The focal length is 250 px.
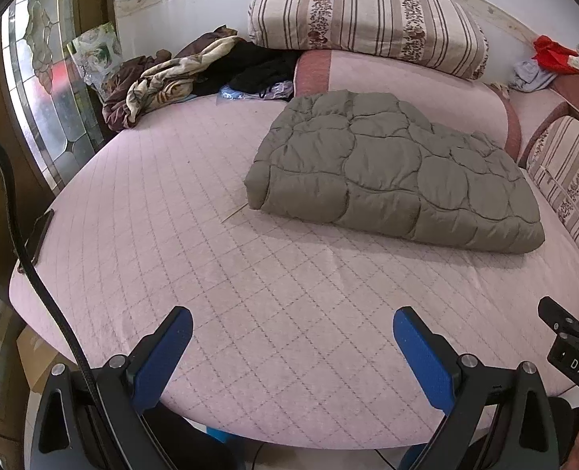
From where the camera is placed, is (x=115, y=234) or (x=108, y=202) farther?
(x=108, y=202)

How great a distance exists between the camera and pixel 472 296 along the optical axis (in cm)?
26.7

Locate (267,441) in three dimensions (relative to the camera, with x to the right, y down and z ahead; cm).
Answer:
(-2.4, 20.6, 18.0)

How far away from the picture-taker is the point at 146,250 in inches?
12.00

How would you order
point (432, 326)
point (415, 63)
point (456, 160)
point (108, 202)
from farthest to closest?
point (415, 63)
point (108, 202)
point (456, 160)
point (432, 326)

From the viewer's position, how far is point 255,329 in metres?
0.246

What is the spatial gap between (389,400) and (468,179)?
0.330m

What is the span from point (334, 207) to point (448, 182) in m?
0.171

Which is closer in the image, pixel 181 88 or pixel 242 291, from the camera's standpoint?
pixel 242 291

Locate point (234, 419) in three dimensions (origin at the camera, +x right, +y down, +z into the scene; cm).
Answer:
(-5.6, 18.3, 18.9)

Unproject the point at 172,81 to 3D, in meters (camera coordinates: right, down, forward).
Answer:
(-0.384, -0.503, 0.621)

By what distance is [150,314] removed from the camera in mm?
245

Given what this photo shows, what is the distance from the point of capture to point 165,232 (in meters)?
0.328

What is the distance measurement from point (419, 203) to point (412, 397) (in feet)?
0.751

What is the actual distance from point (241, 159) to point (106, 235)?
28.8cm

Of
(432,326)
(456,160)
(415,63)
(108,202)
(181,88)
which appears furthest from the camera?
(181,88)

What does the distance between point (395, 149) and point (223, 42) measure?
722 mm

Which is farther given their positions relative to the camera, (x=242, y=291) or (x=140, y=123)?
(x=140, y=123)

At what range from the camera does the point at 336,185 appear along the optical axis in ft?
0.940

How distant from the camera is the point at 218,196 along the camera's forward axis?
0.383 metres

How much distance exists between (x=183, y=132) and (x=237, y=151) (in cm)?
19.6

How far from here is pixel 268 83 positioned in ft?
2.207

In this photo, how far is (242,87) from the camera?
0.662m
